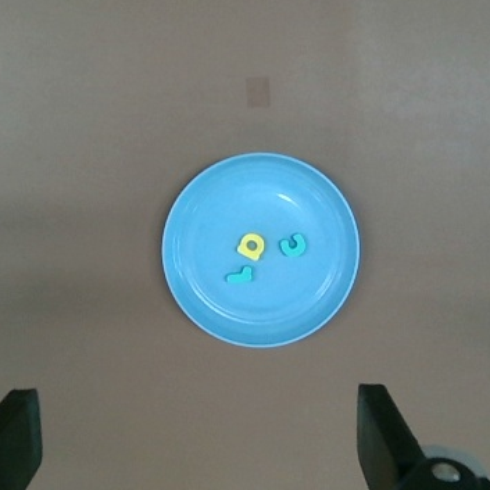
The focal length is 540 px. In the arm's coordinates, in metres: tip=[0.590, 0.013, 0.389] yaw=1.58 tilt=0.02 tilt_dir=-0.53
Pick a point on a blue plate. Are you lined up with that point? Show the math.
Blue plate: at (269, 196)
Going straight down, the gripper lands at: (230, 216)
Gap right in the picture ≈ 0.041 m
Gap up in the picture ≈ 0.020 m
Picture right, in the arm's axes = (cos(yaw), sin(yaw)) = (cos(1.58), sin(1.58)) = (-0.009, 1.000)
Picture up, in the arm's axes = (-sin(yaw), cos(yaw)) = (-1.000, -0.009)
Move = gap right · picture right + gap up · picture up = 0.041 · (-0.009, 1.000) + 0.020 · (-1.000, -0.009) = (-0.020, 0.041) m
Target = tip + move = (0.590, 0.013) + (-0.020, 0.041) = (0.570, 0.054) m
Distance to move = √((-0.020)² + 0.041²) = 0.046 m
Lined up (within 0.02 m)? 0.046 ≥ 0.02, so no
